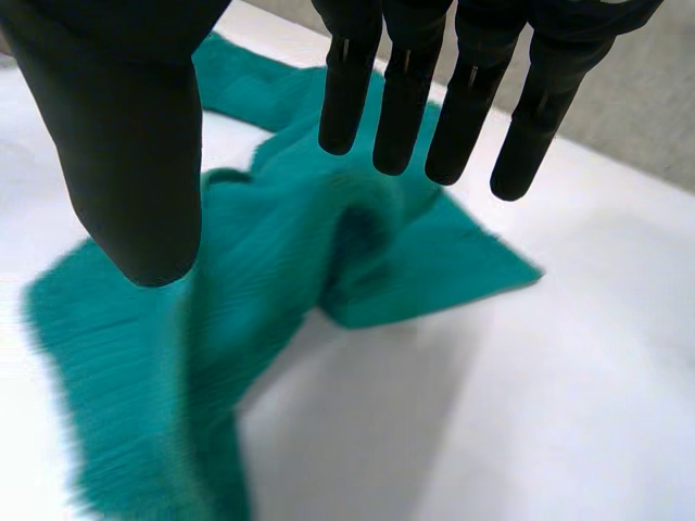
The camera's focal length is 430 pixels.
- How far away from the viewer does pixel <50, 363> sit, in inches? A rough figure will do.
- The z-distance from the camera to pixel <50, 363> is 7 in.
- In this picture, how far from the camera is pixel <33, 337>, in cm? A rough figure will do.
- The range from the camera to pixel <33, 337> is 18 cm.
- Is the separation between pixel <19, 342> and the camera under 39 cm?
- Yep.
